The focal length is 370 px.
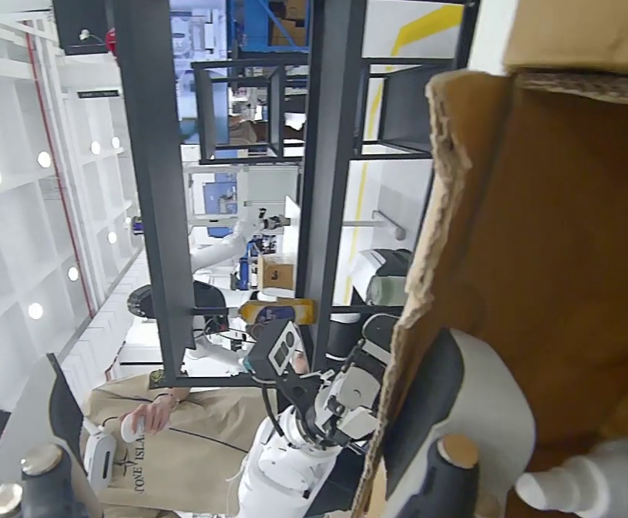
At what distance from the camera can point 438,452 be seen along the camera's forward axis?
7.0 centimetres

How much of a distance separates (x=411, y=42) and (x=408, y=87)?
0.259 m

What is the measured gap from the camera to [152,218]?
2.060 ft

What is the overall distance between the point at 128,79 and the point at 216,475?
855mm

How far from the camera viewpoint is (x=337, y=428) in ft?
1.237

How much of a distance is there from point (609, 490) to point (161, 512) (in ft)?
3.328

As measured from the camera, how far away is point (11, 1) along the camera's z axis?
2942mm

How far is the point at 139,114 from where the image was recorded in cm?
57.8

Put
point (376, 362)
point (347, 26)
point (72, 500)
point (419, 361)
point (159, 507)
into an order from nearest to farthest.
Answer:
point (72, 500) < point (419, 361) < point (376, 362) < point (347, 26) < point (159, 507)

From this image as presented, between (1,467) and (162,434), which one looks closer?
(1,467)

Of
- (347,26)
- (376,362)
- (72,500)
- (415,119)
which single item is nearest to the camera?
(72,500)

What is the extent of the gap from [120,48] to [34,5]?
3739 mm

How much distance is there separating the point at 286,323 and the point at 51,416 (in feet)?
1.084

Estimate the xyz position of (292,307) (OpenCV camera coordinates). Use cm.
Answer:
(-5.7, 12.9, 89.2)

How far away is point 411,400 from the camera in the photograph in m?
0.095

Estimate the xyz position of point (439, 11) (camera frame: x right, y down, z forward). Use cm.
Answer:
(52.4, -103.4, 175.3)

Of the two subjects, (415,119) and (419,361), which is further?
(415,119)

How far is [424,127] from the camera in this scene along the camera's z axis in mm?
1813

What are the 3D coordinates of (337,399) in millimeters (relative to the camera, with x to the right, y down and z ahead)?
(22, 147, 368)

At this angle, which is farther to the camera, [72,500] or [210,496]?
[210,496]

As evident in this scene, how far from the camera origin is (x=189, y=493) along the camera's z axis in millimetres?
807

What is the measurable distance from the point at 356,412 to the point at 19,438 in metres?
0.331

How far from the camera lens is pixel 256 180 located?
142.91 inches
